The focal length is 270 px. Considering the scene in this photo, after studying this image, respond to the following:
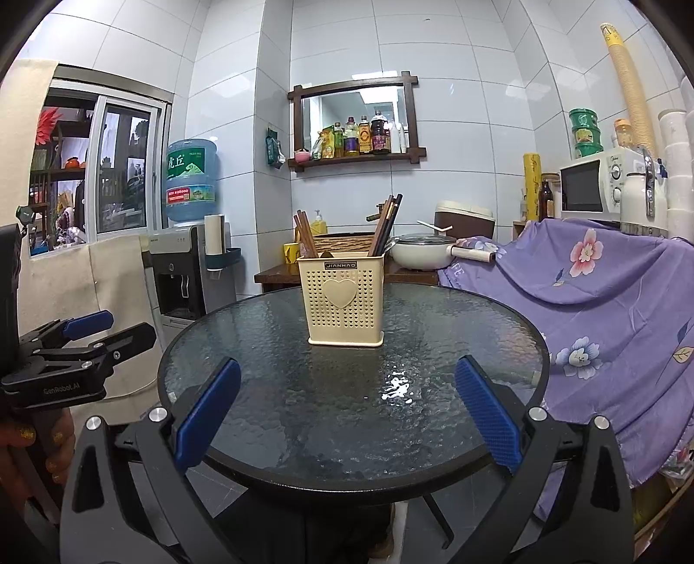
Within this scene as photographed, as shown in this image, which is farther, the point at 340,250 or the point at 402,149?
the point at 402,149

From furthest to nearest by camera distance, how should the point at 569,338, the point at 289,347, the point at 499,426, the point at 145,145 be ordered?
the point at 145,145
the point at 569,338
the point at 289,347
the point at 499,426

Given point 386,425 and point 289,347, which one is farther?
point 289,347

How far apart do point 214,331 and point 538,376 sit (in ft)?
2.050

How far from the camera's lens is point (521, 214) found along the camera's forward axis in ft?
4.054

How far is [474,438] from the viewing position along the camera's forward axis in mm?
220

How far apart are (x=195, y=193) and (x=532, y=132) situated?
1830mm

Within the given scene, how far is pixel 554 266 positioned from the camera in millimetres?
742

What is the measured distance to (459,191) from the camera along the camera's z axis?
130.8 centimetres

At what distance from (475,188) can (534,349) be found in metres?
1.171

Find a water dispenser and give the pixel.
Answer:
(182,269)

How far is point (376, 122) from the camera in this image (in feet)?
4.017

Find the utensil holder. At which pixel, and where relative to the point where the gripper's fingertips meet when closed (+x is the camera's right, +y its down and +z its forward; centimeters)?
[345,300], offset (-0.3, -0.4, 31.1)

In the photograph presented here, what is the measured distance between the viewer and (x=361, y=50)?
3.971 ft

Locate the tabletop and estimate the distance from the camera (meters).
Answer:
(456, 347), 0.424 meters

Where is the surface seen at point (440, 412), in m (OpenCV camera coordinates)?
(0.110, 0.155, 0.271)

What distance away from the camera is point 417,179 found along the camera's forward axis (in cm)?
135.0

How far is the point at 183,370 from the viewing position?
0.371 m

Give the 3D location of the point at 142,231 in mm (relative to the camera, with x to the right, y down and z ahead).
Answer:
(-1016, -243, 1028)

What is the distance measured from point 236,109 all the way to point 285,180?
51.7cm
